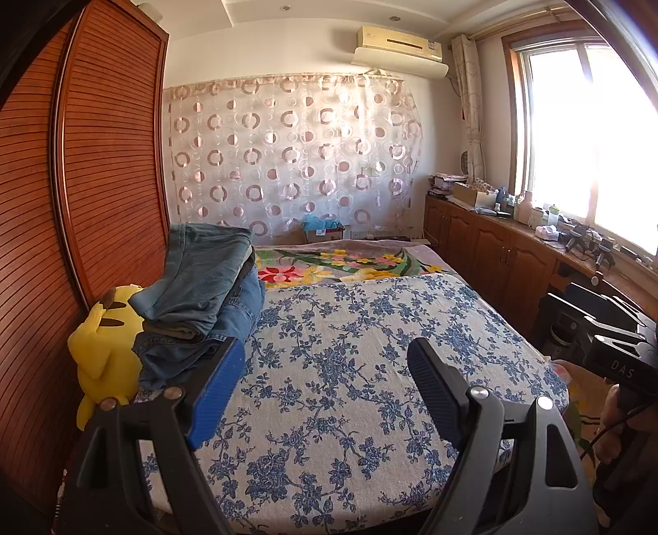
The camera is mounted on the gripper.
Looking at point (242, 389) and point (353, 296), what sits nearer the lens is point (242, 389).
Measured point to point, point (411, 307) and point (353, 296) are 128 millimeters apart.
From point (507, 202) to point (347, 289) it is 1783 millimeters.
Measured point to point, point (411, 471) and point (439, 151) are 2558 millimeters apart.
